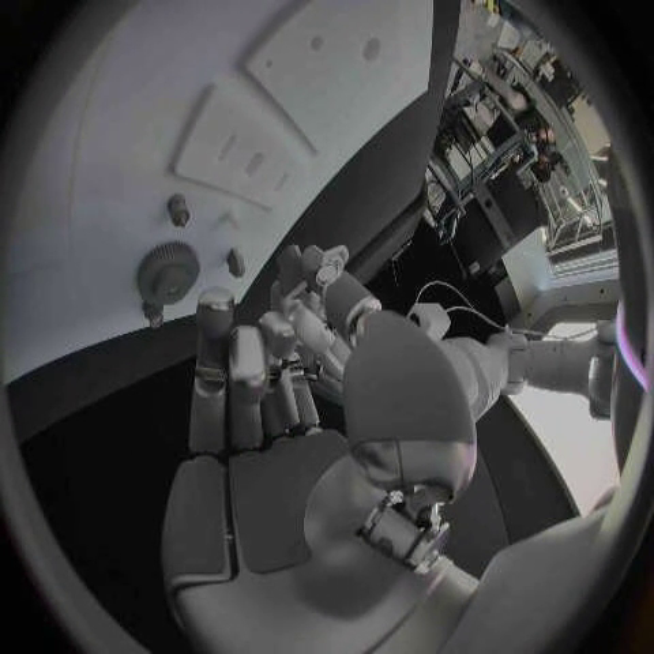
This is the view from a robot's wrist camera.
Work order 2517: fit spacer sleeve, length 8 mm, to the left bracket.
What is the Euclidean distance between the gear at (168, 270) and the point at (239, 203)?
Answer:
3.1 in
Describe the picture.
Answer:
A fisheye wrist view shows robot hands beside a white table holding a gear, small parts and flat plates, with a cluttered workspace behind.
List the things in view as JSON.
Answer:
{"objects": ["robot hands", "gear", "small pegs", "flat plates with holes", "white table", "cables", "metal frames"]}
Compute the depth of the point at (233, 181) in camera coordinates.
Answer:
4.5 in
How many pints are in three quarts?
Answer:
There are 6 pints in three quarts.
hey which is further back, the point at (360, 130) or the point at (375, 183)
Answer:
the point at (375, 183)
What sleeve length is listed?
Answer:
The listed sleeve length is 8 mm.
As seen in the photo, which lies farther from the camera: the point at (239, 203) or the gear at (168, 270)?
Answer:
the point at (239, 203)
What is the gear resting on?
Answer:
On the white table.
